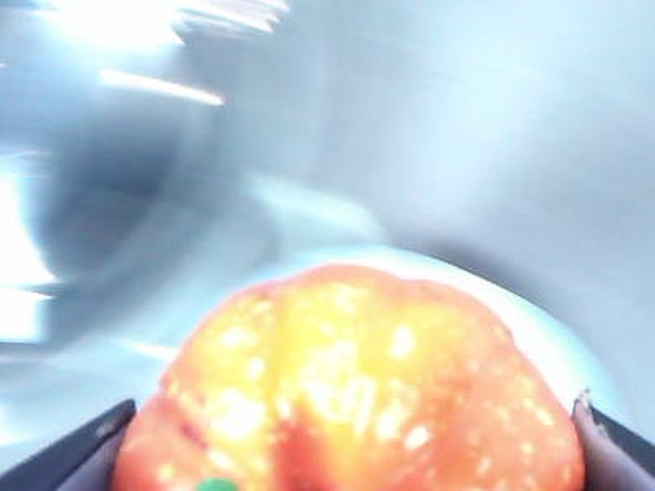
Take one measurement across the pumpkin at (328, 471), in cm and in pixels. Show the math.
True size ≈ 7.0 cm
Edge pixels: (114, 471), (583, 471)
Apparent size = 583 − 114 = 469 px
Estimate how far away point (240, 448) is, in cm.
10.0
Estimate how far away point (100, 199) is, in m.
0.341
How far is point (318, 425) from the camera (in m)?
0.098
